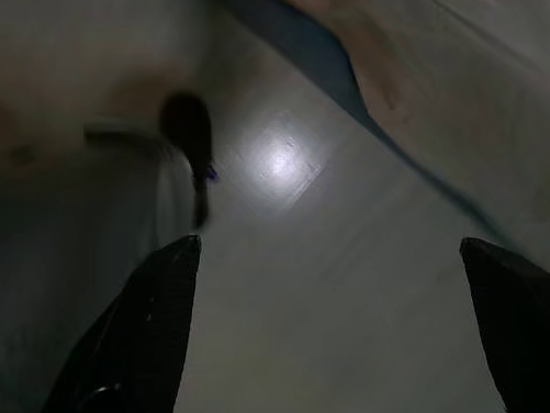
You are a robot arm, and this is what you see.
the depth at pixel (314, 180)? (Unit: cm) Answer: About 64.7 cm from the camera.
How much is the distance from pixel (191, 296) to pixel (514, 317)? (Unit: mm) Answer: Just about 70 mm.
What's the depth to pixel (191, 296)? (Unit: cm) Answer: Somewhere near 10.8 cm.
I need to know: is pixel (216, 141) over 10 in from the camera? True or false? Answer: True
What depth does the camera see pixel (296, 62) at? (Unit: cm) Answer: Depth: 58.5 cm.
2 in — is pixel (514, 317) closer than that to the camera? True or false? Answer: False
